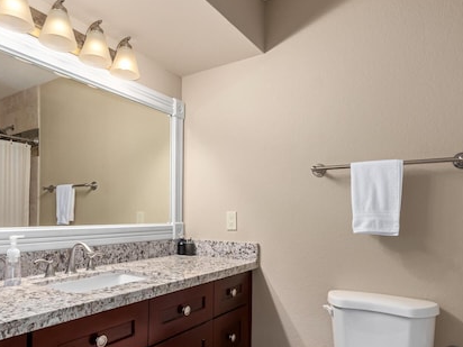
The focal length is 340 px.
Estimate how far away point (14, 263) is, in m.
1.31
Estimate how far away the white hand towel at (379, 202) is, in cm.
152.1
